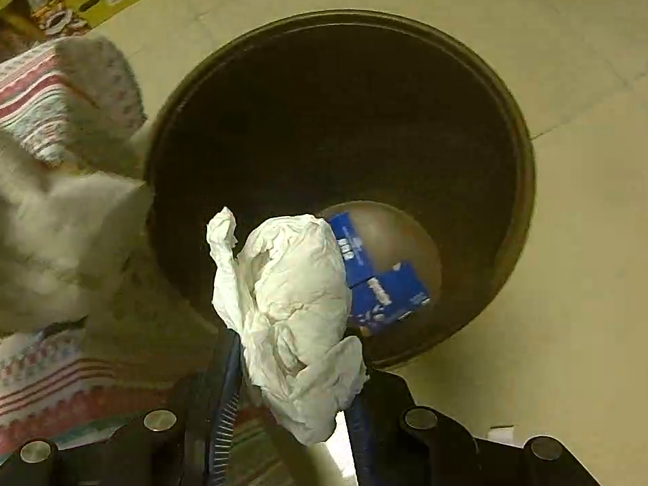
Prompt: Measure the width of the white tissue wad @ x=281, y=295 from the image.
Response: 1.2 inches

